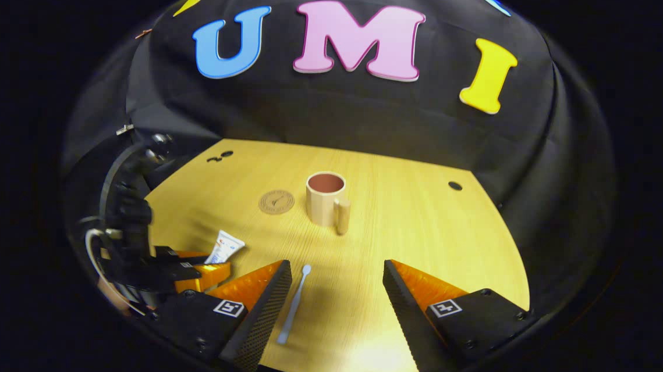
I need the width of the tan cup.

approx. 2.9 in

